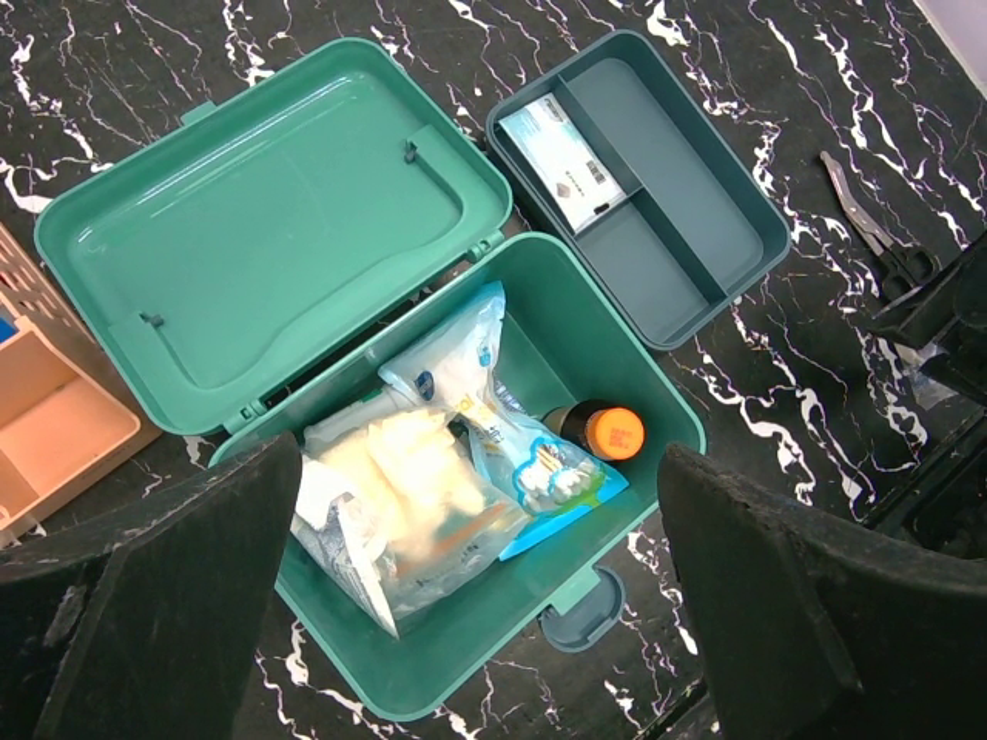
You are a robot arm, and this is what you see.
Query: Along its longest axis, how long is the white box, in centimeters? Tell me briefly.
Result: Probably 9.8 centimetres.
Query: Kindly provide the distance between the cotton swab packet at [551, 480] and the orange cap at [609, 430]. Use centimeters. Tell me briefly.
Result: Estimated: 4.6 centimetres.
Query: Which is closer to the camera if you compare the white box and the cotton swab packet? Tell me briefly.
Result: The closer one is the cotton swab packet.
